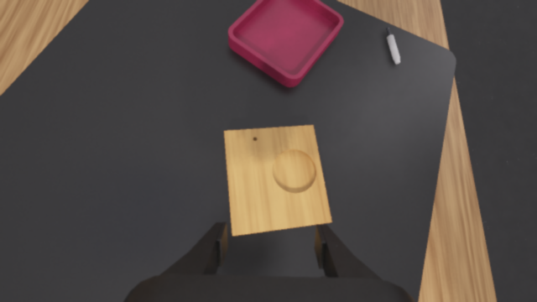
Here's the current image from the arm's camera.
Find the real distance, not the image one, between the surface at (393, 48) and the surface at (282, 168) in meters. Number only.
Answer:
0.21
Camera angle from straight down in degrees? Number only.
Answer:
19
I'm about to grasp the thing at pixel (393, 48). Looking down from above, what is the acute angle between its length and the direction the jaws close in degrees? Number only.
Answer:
83
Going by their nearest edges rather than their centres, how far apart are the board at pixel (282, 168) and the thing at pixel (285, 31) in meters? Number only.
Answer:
0.05
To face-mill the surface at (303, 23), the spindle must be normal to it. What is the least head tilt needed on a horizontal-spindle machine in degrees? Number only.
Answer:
90
